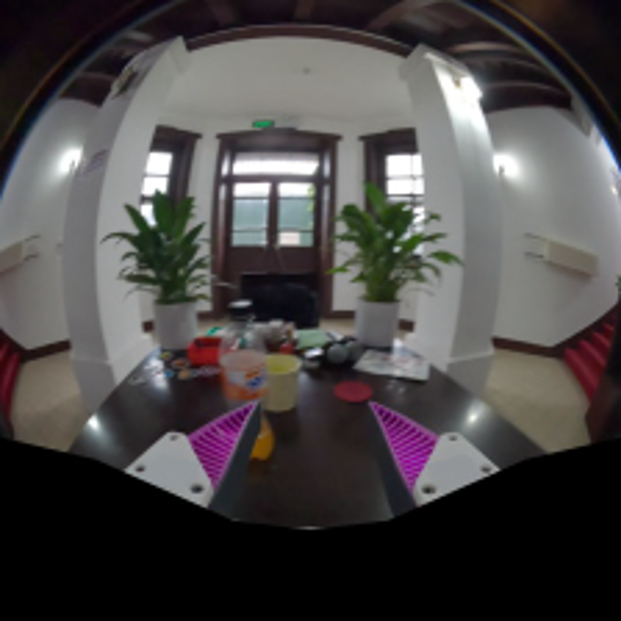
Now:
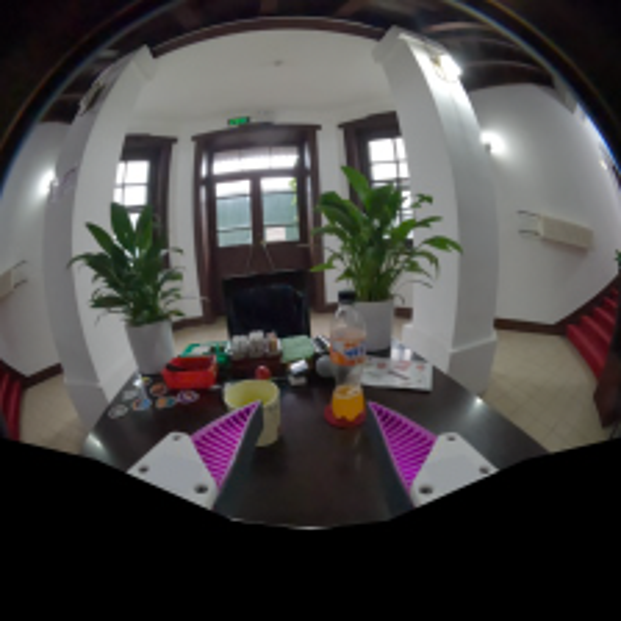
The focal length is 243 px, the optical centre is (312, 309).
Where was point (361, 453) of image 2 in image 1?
[365, 421]
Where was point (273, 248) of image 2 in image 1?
[286, 251]
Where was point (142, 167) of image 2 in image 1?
[165, 159]
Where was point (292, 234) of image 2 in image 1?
[306, 239]
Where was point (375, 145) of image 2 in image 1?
[393, 160]
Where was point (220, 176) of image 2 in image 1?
[240, 176]
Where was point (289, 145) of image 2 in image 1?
[310, 153]
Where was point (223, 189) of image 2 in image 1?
[242, 190]
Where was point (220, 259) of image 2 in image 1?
[233, 257]
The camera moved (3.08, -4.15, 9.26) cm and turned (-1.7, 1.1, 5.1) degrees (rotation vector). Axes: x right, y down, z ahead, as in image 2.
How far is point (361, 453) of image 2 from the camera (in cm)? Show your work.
In image 1: (365, 421)
Lens distortion: too large to triangulate
Depth ≈ 34.0 cm
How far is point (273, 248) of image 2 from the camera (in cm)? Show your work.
In image 1: (286, 251)
Lens distortion: small
Corrected for the turn = (286, 251) rotated by (1.7, -1.1, -5.1) degrees = (276, 246)
Disparity in x = 276 - 273 = 3 px, too small to triangulate
Depth ≈ 371.5 cm
